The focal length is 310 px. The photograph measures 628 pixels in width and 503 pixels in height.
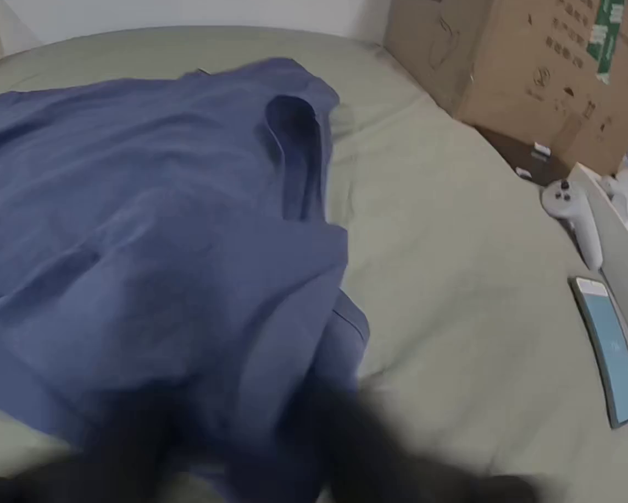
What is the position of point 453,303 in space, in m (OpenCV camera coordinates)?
(0.104, 0.037, 0.219)

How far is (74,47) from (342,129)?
0.87 m

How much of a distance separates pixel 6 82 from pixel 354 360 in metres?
0.89

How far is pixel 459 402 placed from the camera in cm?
16.9

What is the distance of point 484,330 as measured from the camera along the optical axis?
21.0 cm

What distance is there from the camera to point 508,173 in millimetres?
398

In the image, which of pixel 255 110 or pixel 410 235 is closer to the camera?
pixel 410 235

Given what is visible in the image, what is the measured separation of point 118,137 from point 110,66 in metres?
0.31

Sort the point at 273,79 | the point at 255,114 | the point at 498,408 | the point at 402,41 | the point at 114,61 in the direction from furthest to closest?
the point at 402,41 → the point at 114,61 → the point at 273,79 → the point at 255,114 → the point at 498,408

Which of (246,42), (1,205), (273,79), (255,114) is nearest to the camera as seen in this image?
(1,205)

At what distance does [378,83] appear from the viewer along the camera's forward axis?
536 millimetres

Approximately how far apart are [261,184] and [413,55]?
0.63m

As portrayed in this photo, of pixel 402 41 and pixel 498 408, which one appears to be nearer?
pixel 498 408

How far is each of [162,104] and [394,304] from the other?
0.34 meters

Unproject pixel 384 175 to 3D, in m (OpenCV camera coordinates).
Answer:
(0.073, -0.076, 0.309)

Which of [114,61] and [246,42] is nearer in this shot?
[114,61]

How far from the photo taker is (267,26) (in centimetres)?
84.3

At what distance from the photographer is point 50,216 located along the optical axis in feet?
0.72

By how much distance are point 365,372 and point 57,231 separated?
27.5 cm

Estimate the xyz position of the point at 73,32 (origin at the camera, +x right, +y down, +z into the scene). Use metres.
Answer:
(-0.820, -0.830, 0.713)

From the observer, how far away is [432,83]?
0.58m

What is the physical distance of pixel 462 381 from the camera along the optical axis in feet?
0.59

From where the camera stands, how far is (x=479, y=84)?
1.503ft
